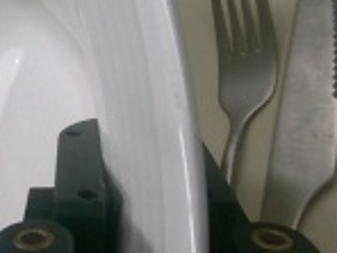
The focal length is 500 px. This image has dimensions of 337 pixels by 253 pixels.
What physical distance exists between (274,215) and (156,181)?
92 millimetres

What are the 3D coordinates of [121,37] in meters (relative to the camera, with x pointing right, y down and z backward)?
(-0.008, -0.015, -0.082)

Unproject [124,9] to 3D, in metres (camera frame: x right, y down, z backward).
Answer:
(-0.007, -0.019, -0.080)

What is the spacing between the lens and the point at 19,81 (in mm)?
168

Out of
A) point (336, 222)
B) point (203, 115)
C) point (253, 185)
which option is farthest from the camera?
point (203, 115)

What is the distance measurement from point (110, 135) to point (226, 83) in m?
0.111

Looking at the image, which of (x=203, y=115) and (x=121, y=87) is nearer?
(x=121, y=87)

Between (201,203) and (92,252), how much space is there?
0.021m

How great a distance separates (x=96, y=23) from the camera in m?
0.088

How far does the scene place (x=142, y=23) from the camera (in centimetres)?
7.6

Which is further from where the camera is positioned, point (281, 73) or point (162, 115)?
point (281, 73)

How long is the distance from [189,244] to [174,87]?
23mm

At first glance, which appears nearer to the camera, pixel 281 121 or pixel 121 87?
pixel 121 87

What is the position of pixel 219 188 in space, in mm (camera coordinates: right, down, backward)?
(9, 11, -91)

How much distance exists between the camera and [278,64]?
0.184 meters

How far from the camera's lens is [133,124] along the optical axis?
0.269 feet

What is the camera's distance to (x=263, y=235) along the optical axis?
0.258ft

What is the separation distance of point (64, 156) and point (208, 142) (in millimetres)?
102

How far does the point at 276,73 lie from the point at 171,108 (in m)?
0.116

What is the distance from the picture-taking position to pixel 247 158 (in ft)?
0.582

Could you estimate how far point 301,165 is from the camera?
16.2 centimetres

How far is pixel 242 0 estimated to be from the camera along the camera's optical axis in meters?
0.203

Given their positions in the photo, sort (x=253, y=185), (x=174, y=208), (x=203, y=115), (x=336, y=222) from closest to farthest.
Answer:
(x=174, y=208) → (x=336, y=222) → (x=253, y=185) → (x=203, y=115)
